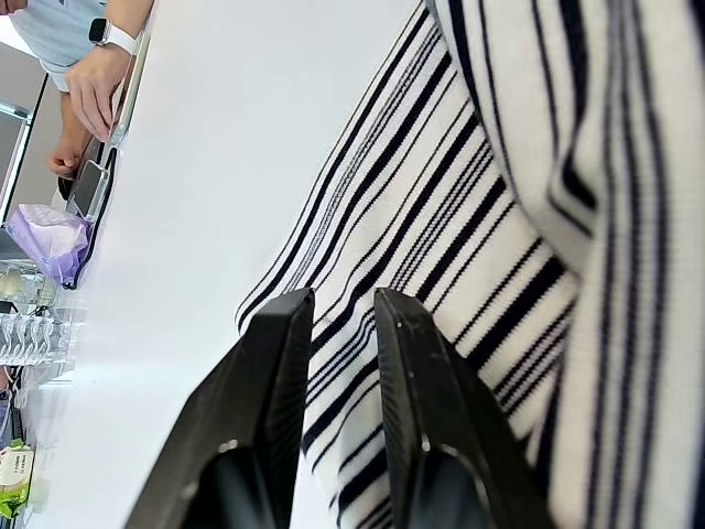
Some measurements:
> What's farther from the viewpoint: the surface at (377, 193) or the purple packet at (50, 236)? Answer in a sentence.
The purple packet at (50, 236) is deeper.
> If I'm looking through this camera, how far away is the surface at (542, 349)? Give it in metres. Tell me briefly.
0.073 m from the camera.
> How much more distant than the surface at (497, 280) is the surface at (333, 228)? Give it in metres. Tell me briefly.
Estimated 0.049 m.
> Assess if the surface at (405, 64) is at a larger distance from the camera than the surface at (365, 465).
Yes
